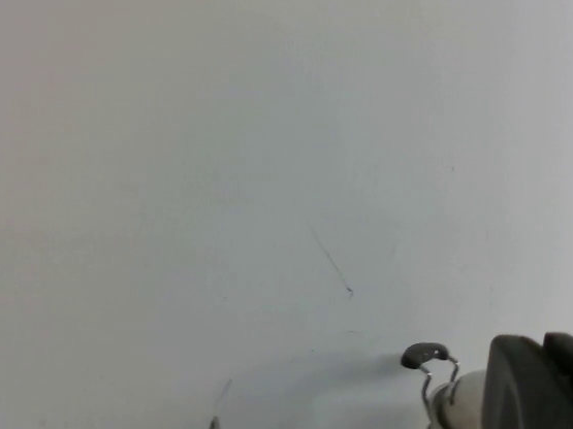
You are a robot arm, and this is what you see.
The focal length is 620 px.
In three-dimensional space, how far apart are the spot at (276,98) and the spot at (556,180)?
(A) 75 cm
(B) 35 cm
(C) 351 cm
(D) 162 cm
B

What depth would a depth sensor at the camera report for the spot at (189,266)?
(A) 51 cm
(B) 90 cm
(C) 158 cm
A

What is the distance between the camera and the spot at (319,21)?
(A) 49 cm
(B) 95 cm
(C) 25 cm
A

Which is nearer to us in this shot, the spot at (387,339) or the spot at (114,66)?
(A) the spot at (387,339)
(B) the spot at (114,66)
B

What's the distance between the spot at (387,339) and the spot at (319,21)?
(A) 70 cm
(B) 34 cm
B

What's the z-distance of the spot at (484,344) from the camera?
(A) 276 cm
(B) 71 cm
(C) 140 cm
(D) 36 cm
B

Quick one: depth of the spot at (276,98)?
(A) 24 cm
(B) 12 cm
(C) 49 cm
C

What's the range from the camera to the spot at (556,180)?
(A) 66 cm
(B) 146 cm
A

